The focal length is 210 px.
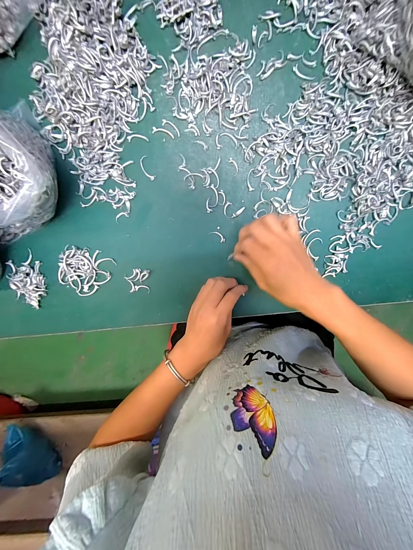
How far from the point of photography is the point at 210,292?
0.904 ft

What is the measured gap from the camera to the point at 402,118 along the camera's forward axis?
11.17 inches

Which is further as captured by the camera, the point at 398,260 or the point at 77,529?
the point at 398,260

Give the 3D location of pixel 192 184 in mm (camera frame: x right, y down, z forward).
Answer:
(-20, -130, 305)

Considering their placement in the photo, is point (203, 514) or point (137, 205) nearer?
point (203, 514)

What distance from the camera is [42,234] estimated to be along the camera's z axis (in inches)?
12.44

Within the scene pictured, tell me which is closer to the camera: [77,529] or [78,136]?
[77,529]

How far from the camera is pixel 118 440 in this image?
272mm

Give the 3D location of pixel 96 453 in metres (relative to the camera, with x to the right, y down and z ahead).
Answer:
(-0.137, 0.222, 0.264)

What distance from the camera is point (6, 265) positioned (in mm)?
316

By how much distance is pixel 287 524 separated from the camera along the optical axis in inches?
5.32

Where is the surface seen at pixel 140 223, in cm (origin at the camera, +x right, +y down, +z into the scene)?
(-9.7, -7.6, 31.3)

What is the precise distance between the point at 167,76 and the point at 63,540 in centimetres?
48.6

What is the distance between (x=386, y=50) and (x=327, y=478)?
1.496ft

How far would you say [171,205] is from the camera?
311 millimetres

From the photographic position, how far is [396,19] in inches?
9.68

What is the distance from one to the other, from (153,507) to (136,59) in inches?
19.00

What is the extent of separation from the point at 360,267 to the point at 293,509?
295 mm

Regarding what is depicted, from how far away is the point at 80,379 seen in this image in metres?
1.107

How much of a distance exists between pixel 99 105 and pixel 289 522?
0.456 meters

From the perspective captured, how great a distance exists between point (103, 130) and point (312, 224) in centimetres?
31.9
